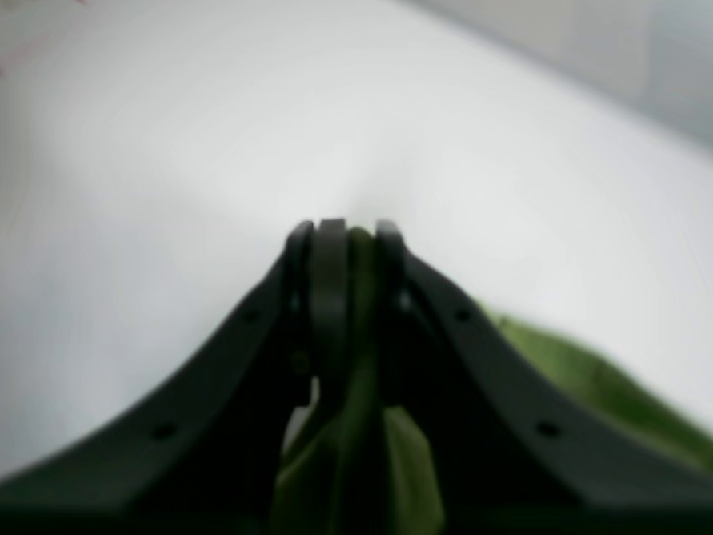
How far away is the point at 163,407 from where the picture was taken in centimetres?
6.2

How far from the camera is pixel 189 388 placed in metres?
0.066

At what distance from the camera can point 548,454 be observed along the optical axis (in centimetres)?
5.4

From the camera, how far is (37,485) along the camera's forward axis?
0.048 metres

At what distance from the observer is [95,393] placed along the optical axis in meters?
0.268

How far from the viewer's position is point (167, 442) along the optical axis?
56mm

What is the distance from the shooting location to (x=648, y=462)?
53 millimetres

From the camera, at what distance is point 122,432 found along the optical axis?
0.187 feet

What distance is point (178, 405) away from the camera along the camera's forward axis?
6.2 cm
